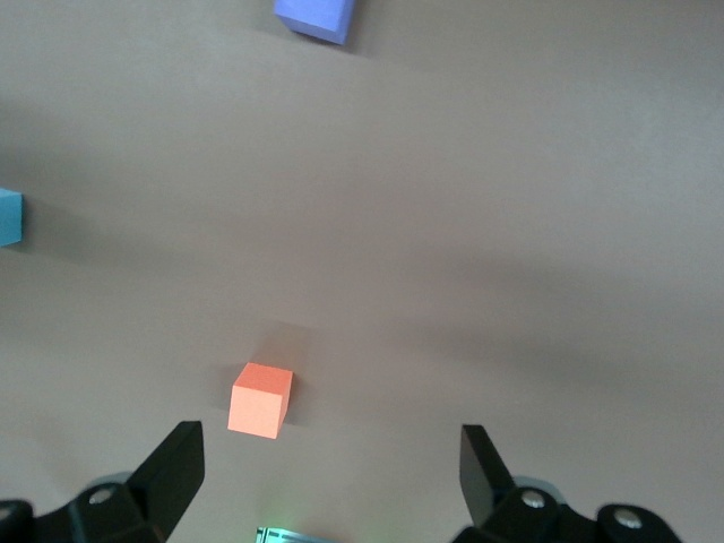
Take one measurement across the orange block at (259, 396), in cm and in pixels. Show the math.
Physical size: about 8.1 cm
Opposite edges: (252, 433), (266, 366)
Size in pixels = sqrt((266 - 252)^2 + (433 - 366)^2) = 68 px
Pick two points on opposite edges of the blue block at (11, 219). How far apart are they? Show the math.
Physical size: about 6.3 cm
Opposite edges: (11, 191), (11, 243)
Size in pixels = 243 - 191 = 52 px
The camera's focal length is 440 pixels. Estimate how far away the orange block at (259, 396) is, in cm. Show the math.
Depth = focal length * physical size / size in pixels = 440 * 8.1 / 68 = 52.4 cm
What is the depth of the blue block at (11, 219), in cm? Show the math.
Depth = focal length * physical size / size in pixels = 440 * 6.3 / 52 = 53.3 cm
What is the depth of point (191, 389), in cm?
58.8
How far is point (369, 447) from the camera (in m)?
0.601
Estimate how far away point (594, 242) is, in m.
0.502
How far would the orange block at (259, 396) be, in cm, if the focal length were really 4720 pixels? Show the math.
Depth = focal length * physical size / size in pixels = 4720 * 8.1 / 68 = 562.2 cm
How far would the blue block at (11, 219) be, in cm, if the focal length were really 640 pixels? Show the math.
Depth = focal length * physical size / size in pixels = 640 * 6.3 / 52 = 77.5 cm
